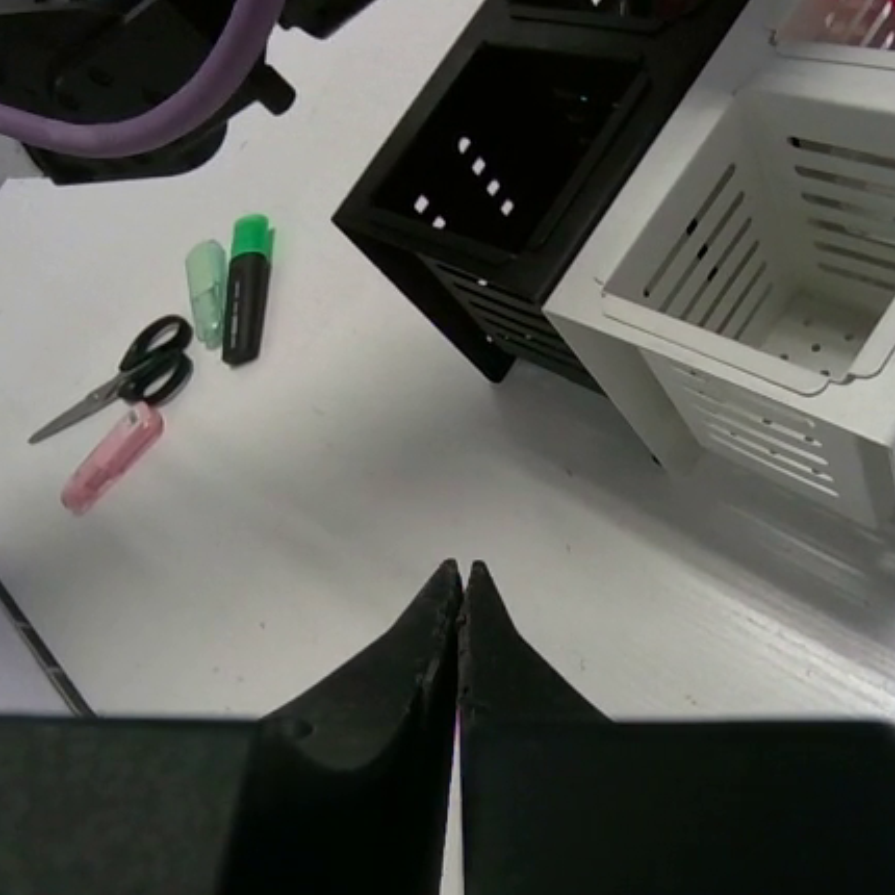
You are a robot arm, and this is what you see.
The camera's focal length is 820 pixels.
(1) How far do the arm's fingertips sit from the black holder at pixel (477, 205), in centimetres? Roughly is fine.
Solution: 23 cm away.
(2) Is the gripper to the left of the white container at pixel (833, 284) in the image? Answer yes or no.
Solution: yes
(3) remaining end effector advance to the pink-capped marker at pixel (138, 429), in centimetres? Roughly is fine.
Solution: 27 cm more.
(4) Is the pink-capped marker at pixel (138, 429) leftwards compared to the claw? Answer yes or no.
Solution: yes
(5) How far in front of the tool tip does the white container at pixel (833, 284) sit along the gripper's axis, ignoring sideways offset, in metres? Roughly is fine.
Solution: Still 0.17 m.
